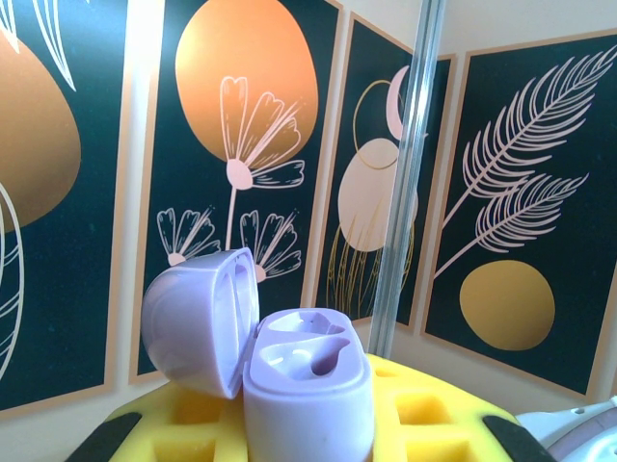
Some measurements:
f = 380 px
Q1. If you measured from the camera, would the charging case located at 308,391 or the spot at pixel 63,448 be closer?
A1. The charging case located at 308,391.

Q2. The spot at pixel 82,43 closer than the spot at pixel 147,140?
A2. Yes.

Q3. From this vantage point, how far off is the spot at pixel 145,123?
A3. 48.1 cm.

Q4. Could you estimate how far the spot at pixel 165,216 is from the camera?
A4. 52.2 cm.

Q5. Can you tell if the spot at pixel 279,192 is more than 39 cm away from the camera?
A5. Yes.

